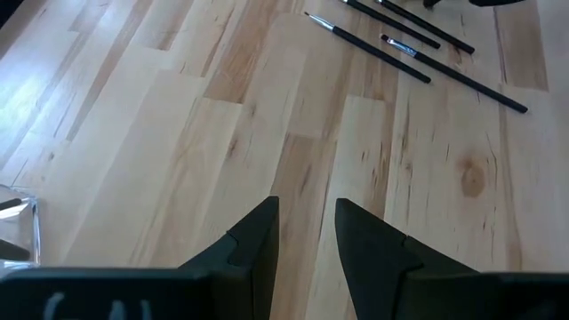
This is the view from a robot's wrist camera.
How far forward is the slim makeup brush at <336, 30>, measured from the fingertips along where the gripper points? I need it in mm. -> 218
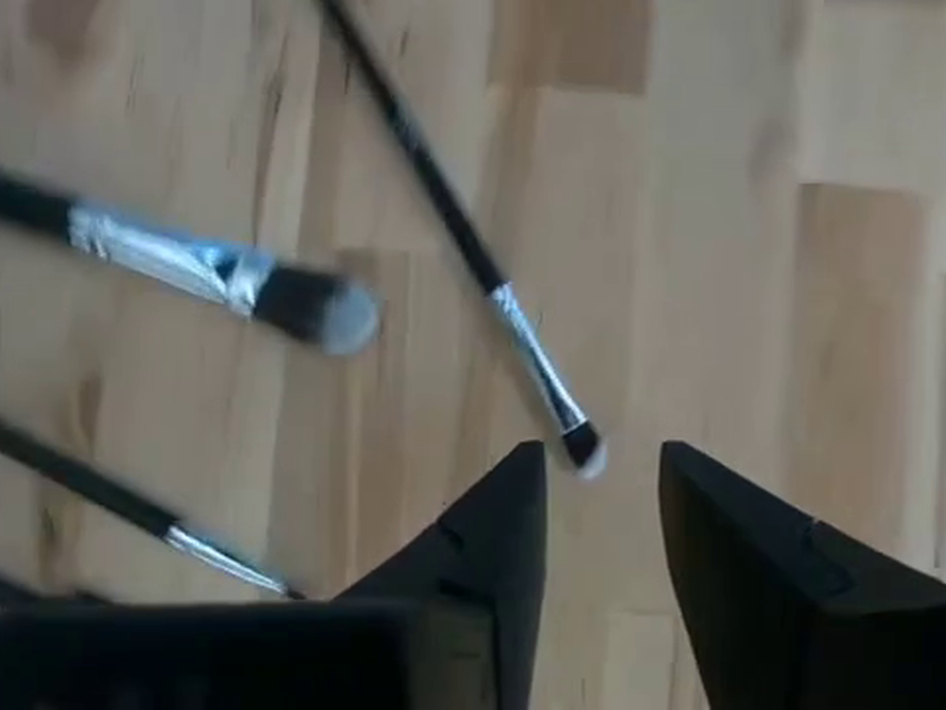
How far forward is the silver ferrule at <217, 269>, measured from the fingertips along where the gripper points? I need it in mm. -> 56
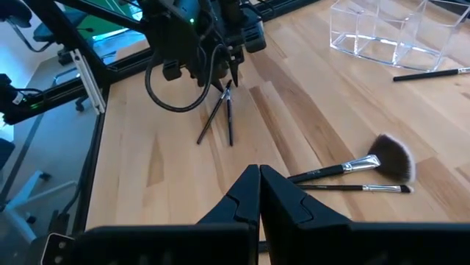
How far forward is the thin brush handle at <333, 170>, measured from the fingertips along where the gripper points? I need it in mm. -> 171
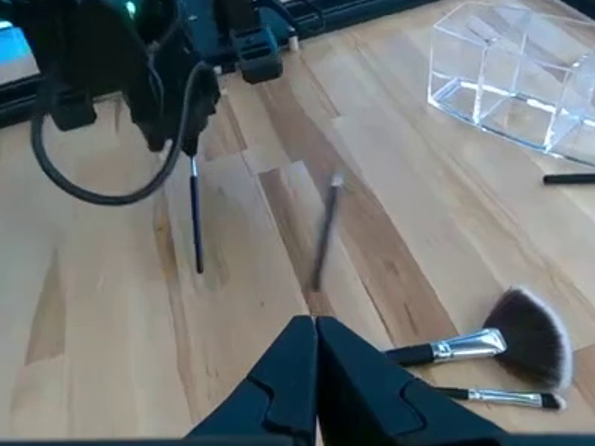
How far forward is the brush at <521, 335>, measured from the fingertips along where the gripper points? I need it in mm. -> 169
